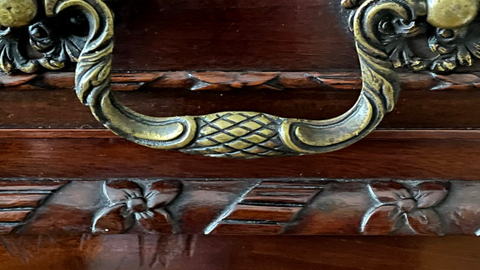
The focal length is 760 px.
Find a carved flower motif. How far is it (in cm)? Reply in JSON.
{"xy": [136, 206], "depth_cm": 19.8}
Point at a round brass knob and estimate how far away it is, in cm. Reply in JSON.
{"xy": [12, 2], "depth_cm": 16.5}
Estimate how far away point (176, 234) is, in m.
0.204
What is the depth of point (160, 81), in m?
0.186
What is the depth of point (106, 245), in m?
0.208
